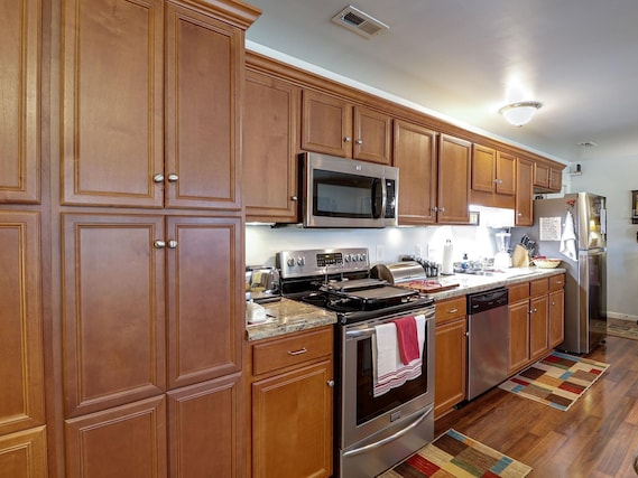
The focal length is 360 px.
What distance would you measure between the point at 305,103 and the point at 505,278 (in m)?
2.24

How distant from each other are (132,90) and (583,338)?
471cm

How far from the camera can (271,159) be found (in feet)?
6.63

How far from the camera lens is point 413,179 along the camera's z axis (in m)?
2.79

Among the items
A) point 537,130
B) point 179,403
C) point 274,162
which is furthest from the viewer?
point 537,130

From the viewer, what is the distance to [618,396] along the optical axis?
9.59ft

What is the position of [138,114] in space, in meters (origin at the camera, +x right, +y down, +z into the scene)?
(-0.64, -0.44, 1.28)

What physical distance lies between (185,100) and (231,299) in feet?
2.65

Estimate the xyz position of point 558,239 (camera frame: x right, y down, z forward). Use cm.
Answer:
(267, 0, 398)

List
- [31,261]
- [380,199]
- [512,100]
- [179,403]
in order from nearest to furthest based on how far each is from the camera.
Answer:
1. [31,261]
2. [179,403]
3. [380,199]
4. [512,100]

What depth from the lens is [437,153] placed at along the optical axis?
298 cm

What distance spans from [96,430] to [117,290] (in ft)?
1.56

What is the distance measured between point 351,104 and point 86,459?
2.23 meters

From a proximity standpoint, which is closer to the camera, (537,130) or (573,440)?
(573,440)

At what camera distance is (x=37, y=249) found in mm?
1123

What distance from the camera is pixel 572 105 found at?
3.13 m

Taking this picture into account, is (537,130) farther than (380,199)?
Yes

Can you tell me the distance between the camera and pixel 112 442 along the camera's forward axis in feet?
4.12

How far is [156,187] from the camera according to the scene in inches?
52.2

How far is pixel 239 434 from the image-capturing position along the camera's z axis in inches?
59.9

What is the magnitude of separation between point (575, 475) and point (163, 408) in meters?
2.24

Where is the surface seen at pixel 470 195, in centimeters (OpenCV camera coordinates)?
(139, -40, 329)
